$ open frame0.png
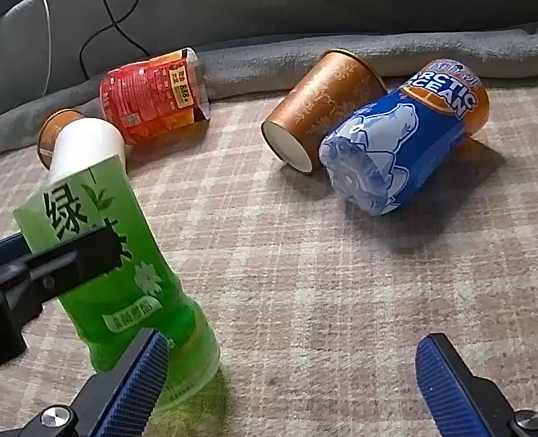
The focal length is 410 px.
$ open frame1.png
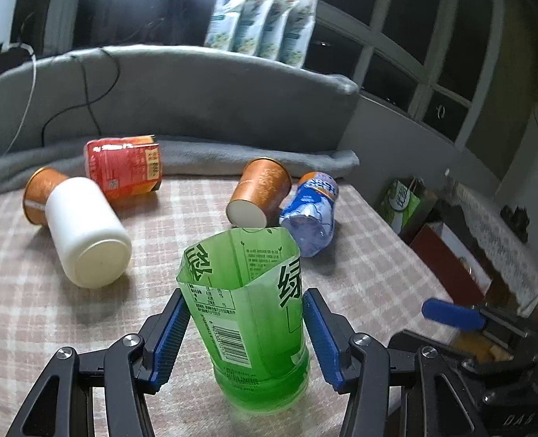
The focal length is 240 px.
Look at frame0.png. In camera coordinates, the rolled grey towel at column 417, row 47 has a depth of 33 centimetres.
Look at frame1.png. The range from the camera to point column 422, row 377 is 5 centimetres.
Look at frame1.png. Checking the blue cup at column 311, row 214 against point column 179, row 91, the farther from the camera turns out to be point column 179, row 91.
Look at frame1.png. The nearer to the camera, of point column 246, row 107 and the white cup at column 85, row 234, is the white cup at column 85, row 234.
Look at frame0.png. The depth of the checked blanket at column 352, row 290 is 22 centimetres.
